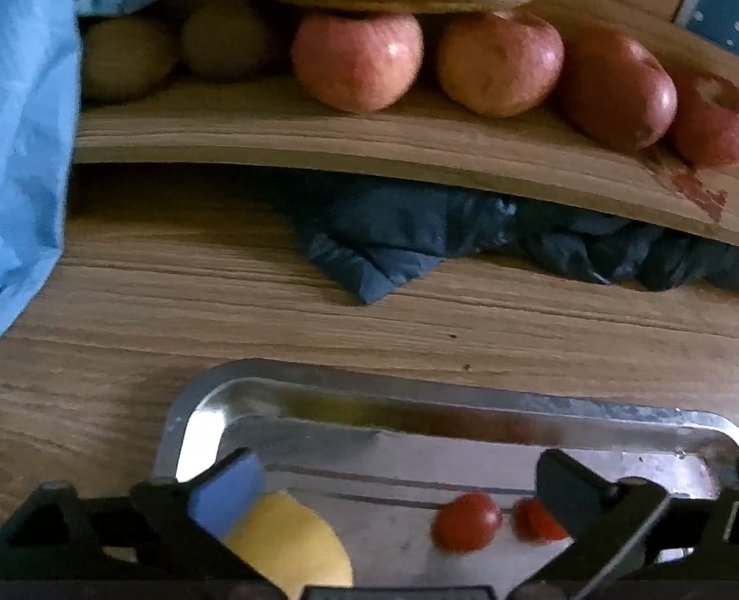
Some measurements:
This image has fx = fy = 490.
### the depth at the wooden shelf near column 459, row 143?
Somewhere near 9.2 inches.

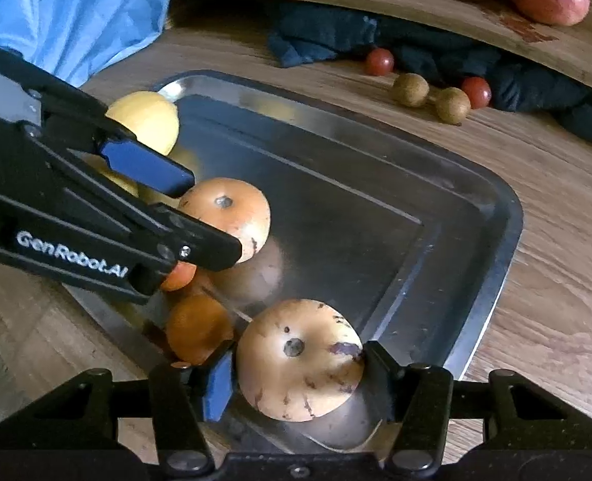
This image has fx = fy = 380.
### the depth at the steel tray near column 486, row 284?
Somewhere near 7.0 inches.

